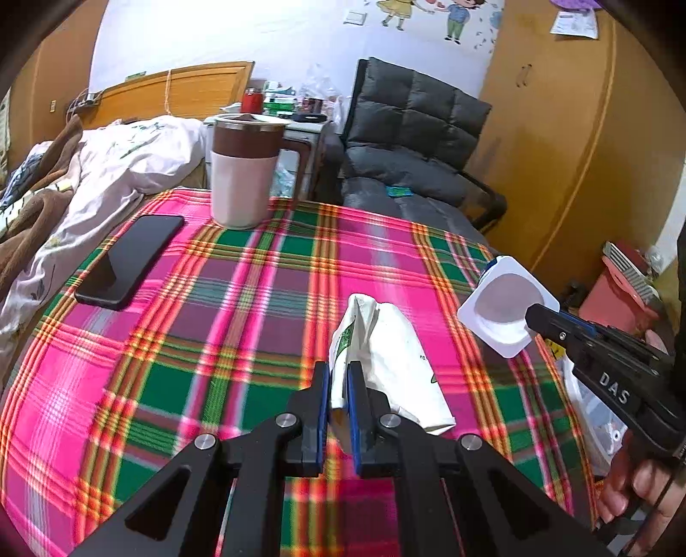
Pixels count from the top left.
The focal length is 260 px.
distance camera to point (540, 232) = 50.4 centimeters
crumpled white bag pixel = (386, 351)
plaid desk in view = Y
point (380, 89) distance from viewpoint = 56.0 centimeters
phone pixel = (129, 262)
mug pixel = (245, 172)
